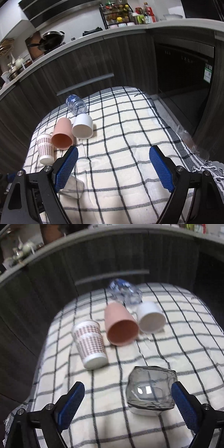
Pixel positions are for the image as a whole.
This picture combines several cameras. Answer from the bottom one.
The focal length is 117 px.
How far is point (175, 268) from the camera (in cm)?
69.0
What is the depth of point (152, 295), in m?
0.39
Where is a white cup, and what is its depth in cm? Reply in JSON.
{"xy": [151, 316], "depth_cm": 24.9}
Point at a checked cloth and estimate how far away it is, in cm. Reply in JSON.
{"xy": [195, 354], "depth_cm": 24.4}
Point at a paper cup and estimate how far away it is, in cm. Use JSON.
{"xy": [90, 343], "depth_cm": 21.7}
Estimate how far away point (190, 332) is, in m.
0.28
